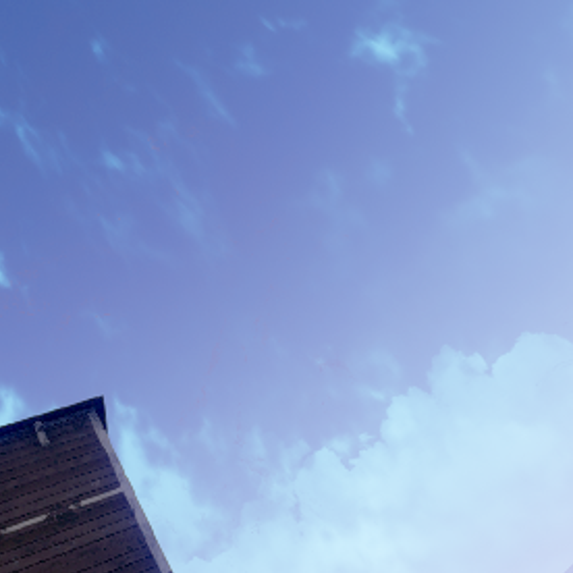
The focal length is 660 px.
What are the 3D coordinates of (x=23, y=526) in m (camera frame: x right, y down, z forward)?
(-4.57, 4.19, 10.51)

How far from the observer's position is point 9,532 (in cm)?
1039

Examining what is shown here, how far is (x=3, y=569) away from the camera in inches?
387

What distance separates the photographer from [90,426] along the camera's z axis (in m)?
12.5

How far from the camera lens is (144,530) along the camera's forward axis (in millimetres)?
10781

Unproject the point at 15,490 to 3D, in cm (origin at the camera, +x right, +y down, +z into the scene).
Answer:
(-493, 374, 1106)

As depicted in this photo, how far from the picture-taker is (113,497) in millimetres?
11245

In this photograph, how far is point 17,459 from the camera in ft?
38.0

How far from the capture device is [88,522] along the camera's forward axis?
1078 centimetres

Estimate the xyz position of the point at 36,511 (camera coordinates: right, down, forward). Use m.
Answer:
(-4.45, 4.02, 10.78)

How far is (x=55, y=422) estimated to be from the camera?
12370 millimetres

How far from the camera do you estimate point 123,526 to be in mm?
10804
